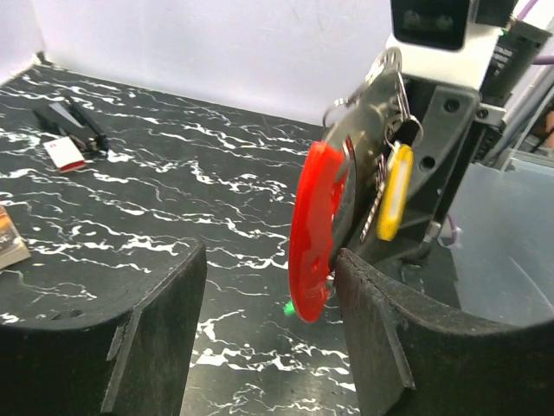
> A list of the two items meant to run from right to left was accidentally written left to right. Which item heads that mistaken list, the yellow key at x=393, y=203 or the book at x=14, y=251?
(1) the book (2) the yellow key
1
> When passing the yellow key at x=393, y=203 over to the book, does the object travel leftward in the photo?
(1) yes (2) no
1
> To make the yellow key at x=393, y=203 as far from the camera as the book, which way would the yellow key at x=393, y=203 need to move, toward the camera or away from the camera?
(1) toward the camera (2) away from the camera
2
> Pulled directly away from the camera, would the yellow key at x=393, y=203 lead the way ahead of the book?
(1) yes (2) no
2
